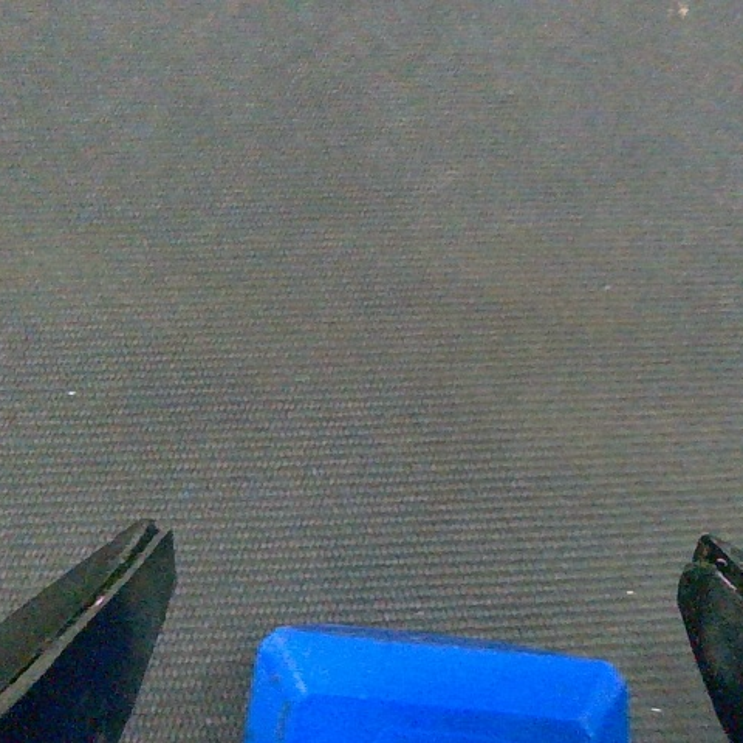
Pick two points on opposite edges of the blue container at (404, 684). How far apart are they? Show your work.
Physical size ≈ 4.8 cm
Opposite edges: (253, 684), (624, 684)
Size in the image = 624 - 253 = 371 px
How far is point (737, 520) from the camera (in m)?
0.149
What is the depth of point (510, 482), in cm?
15.2
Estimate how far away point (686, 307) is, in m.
0.173
